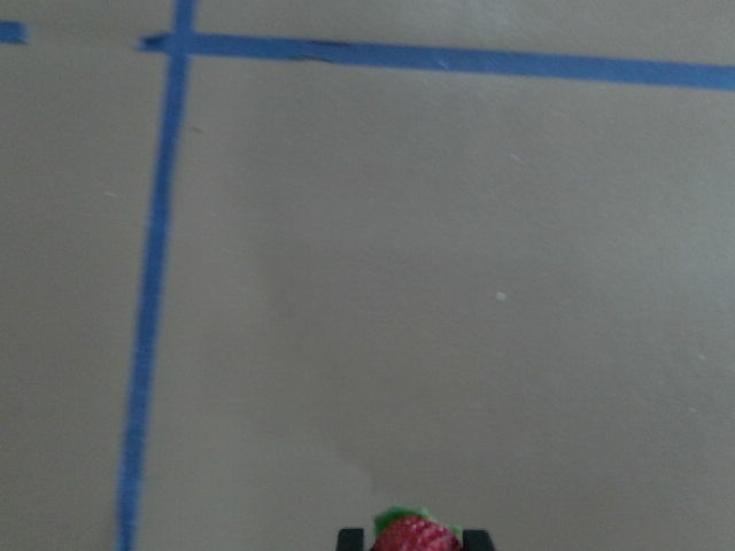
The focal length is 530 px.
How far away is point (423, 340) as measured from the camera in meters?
0.23

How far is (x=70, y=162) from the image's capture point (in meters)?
0.25

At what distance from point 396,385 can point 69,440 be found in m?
0.15

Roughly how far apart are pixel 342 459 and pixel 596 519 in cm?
11.0

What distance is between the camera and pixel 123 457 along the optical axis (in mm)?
242

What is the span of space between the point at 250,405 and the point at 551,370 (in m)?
0.13

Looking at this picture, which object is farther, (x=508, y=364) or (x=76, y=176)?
(x=76, y=176)

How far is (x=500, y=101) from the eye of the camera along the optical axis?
241 mm

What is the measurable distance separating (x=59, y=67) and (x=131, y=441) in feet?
0.60

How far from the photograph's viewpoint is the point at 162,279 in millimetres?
248

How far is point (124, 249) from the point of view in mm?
250

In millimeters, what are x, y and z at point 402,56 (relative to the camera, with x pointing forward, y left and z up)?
(246, -16, 101)

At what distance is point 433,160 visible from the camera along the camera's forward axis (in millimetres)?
241

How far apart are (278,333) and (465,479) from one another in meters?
0.10

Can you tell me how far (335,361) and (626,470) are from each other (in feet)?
0.43

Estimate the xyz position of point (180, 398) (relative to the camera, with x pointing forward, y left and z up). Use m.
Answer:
(0.244, 0.086, -0.057)

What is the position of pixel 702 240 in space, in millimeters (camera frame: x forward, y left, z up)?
(230, -145, 14)

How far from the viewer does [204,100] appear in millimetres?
252

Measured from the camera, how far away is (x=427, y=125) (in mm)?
243
